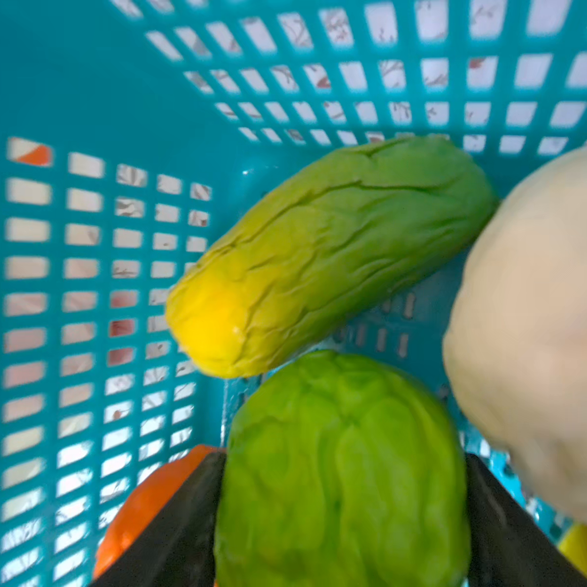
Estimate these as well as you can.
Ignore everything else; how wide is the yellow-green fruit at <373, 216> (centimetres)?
Approx. 4.4 centimetres
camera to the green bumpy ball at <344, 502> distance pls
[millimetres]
Approx. 70 millimetres
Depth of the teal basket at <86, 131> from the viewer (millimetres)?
Approx. 103 millimetres
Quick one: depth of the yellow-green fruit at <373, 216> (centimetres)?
Approx. 9.2 centimetres
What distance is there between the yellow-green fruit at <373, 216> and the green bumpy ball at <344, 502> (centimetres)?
Approx. 6.6 centimetres
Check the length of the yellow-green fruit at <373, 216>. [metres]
Approx. 0.111 metres
